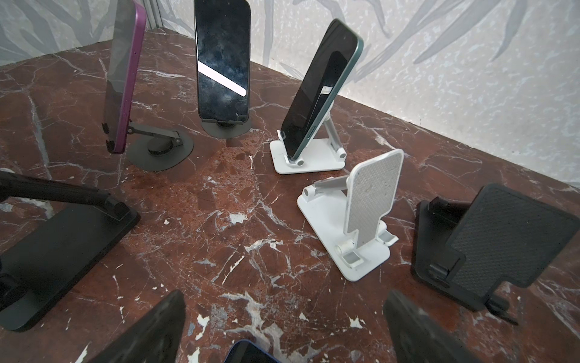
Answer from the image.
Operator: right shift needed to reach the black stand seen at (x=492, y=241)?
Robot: yes
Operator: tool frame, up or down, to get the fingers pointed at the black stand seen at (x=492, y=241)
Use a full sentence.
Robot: To aim directly at the black stand seen at (x=492, y=241), the end effector must shift, in its own frame, down.
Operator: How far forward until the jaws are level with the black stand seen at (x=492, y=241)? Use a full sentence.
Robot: In the pointing direction, the distance still to close between the jaws and the black stand seen at (x=492, y=241) is 0.078 metres.
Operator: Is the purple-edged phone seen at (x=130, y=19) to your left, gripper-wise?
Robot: yes
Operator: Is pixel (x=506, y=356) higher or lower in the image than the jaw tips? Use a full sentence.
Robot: Pixel (x=506, y=356) is lower in the image.
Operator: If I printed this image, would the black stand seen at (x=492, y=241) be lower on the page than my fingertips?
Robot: No.
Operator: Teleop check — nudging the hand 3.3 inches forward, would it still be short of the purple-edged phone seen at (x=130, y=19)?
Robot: yes
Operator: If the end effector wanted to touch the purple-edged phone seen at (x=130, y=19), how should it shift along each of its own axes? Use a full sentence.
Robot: The hand-frame displacement from the fingertips to the purple-edged phone seen at (x=130, y=19) is 0.142 metres left, 0.129 metres up and 0.164 metres forward.
